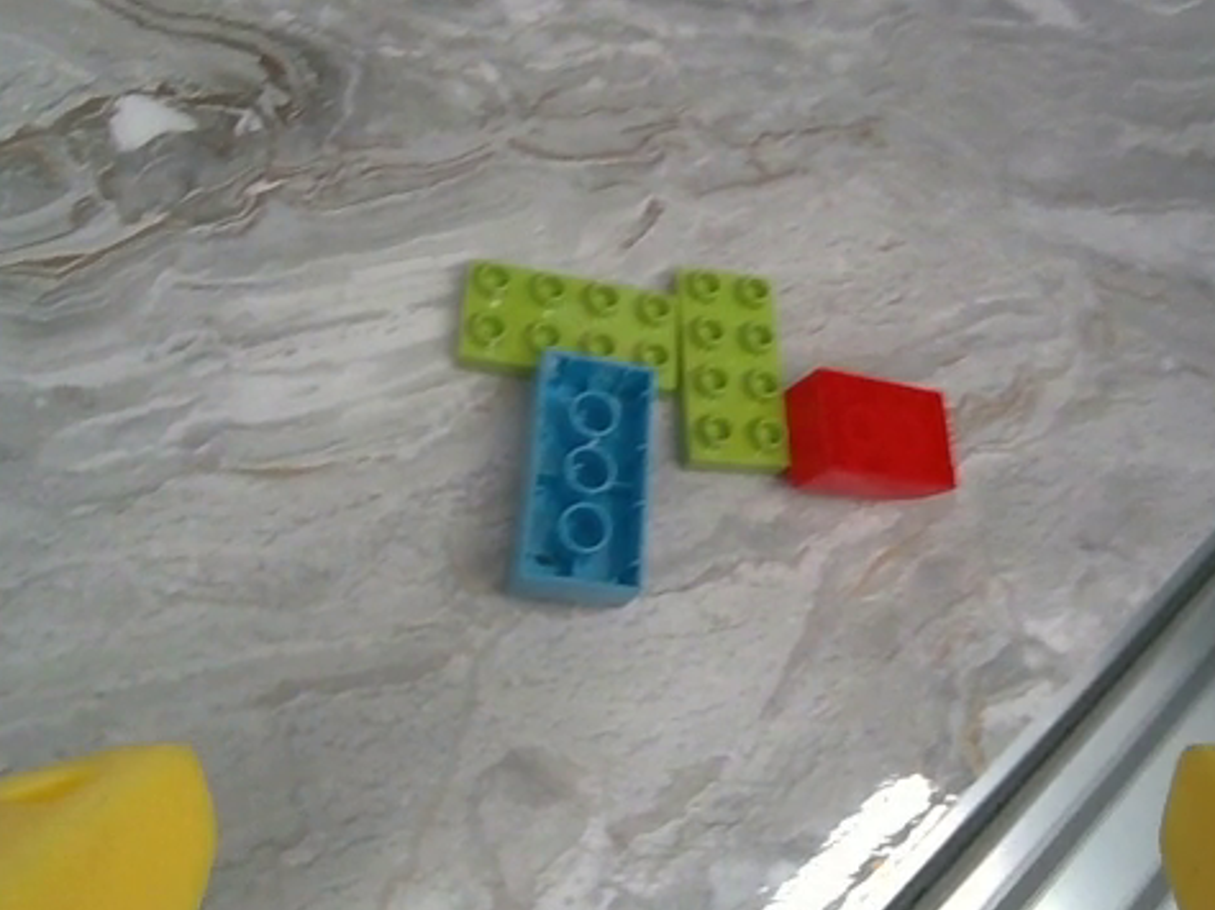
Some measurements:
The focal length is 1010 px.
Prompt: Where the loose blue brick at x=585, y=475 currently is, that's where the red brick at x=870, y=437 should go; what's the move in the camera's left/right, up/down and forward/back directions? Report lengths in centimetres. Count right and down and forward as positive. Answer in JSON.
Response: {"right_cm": -8.1, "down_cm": 1.0, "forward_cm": -2.3}

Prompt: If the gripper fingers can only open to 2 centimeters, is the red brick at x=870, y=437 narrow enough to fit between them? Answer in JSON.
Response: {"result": false}

